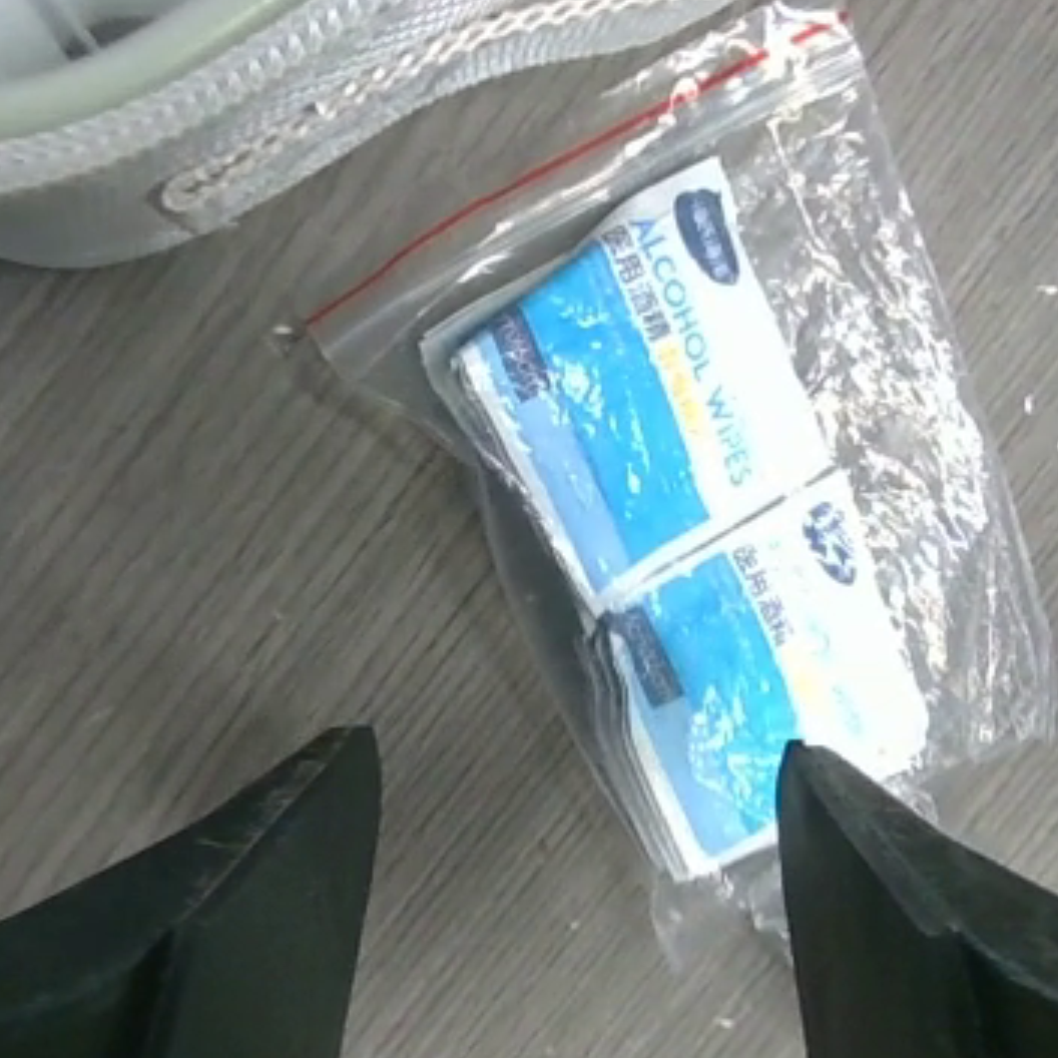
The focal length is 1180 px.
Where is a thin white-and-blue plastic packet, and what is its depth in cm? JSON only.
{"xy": [680, 341], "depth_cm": 17.1}
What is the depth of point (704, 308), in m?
0.17
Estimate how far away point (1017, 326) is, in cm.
19.2
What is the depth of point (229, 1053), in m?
0.09
